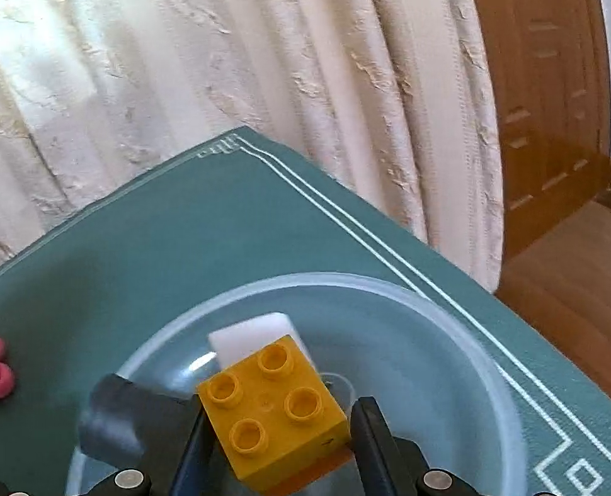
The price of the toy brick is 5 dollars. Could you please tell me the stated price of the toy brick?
The stated price of the toy brick is 5 dollars.
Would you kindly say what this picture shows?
The picture shows a gripper holding a yellow toy brick above a translucent bowl on a green surface.
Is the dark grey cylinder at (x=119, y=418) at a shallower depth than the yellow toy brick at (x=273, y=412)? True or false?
False
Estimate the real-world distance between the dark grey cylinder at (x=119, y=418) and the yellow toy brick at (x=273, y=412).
116 mm
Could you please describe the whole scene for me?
A gripper with dark fingers is holding a yellow toy brick over a round translucent bowl that contains a dark cylinder and a white object. The bowl rests on a green surface with a pale line pattern along its edge. Behind it are cream patterned curtains and a brown wooden door.
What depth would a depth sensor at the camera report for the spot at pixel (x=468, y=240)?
813 mm
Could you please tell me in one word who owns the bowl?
Unknown
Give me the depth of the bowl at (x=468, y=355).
171 mm
